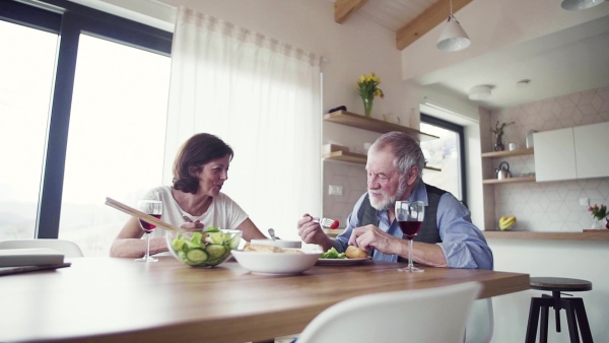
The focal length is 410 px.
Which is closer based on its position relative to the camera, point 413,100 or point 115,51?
point 115,51

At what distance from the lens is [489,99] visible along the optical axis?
540cm

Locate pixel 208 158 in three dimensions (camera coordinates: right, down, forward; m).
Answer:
(-0.50, -0.07, 2.14)

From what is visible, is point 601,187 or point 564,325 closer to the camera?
point 564,325

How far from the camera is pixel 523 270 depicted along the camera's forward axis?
254 cm

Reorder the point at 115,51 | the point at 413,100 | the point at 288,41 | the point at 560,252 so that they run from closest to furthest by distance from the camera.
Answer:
1. the point at 560,252
2. the point at 115,51
3. the point at 288,41
4. the point at 413,100

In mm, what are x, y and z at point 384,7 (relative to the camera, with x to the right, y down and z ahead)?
(806, -1658, 4148)

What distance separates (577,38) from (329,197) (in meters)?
2.48

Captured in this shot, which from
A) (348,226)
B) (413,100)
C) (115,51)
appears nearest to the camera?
(348,226)

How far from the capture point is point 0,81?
238 cm

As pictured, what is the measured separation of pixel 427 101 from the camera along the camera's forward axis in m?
4.80

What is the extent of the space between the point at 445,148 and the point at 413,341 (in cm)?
553

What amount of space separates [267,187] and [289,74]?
3.25 ft

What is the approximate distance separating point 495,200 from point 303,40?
373 cm

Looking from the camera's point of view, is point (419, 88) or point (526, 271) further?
point (419, 88)

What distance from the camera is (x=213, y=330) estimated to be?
498 millimetres

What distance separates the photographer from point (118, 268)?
106cm

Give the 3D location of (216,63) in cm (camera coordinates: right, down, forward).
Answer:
(-64, -78, 297)

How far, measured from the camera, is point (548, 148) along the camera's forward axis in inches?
190

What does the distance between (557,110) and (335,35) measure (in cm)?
323

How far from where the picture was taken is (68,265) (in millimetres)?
1075

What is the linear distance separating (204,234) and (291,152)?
222cm

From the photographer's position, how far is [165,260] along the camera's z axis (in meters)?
1.36
